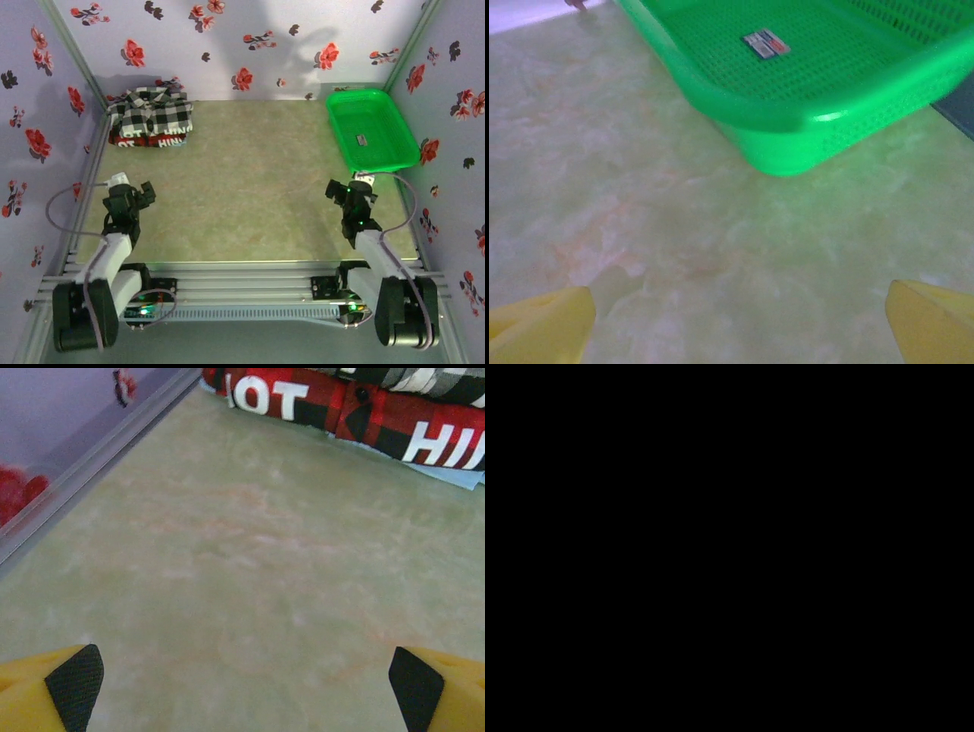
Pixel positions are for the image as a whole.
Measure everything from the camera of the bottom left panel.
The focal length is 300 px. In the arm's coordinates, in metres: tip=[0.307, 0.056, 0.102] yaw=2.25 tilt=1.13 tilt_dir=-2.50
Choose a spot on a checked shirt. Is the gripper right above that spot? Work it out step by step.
Checked shirt: pixel (424, 379)
Where the gripper would land: (232, 692)
Offset right in the image: about 0.130 m
Offset up in the image: about 0.199 m
Image right, in the arm's axes = (cos(yaw), sin(yaw)) = (cos(2.25), sin(2.25)) = (-0.628, 0.778)
Image up, in the arm's axes = (-sin(yaw), cos(yaw)) = (-0.778, -0.628)
Move = offset right * image right + offset up * image up = 0.130 * (-0.628, 0.778) + 0.199 * (-0.778, -0.628) = (-0.236, -0.024) m
Target = tip + move = (0.307, 0.056) + (-0.236, -0.024) = (0.071, 0.032) m
Distance to move = sqrt((-0.236)^2 + (-0.024)^2) = 0.237 m
Lined up (within 0.02 m)? 0.237 >= 0.02, so no
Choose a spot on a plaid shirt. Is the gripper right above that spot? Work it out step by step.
Plaid shirt: pixel (326, 406)
Where the gripper would land: (232, 692)
Offset right in the image: about 0.068 m
Offset up in the image: about 0.213 m
Image right, in the arm's axes = (cos(yaw), sin(yaw)) = (cos(2.25), sin(2.25)) = (-0.628, 0.778)
Image up, in the arm's axes = (-sin(yaw), cos(yaw)) = (-0.778, -0.628)
Move = offset right * image right + offset up * image up = 0.068 * (-0.628, 0.778) + 0.213 * (-0.778, -0.628) = (-0.208, -0.081) m
Target = tip + move = (0.307, 0.056) + (-0.208, -0.081) = (0.099, -0.025) m
Distance to move = sqrt((-0.208)^2 + (-0.081)^2) = 0.223 m
Lined up (within 0.02 m)? 0.223 >= 0.02, so no
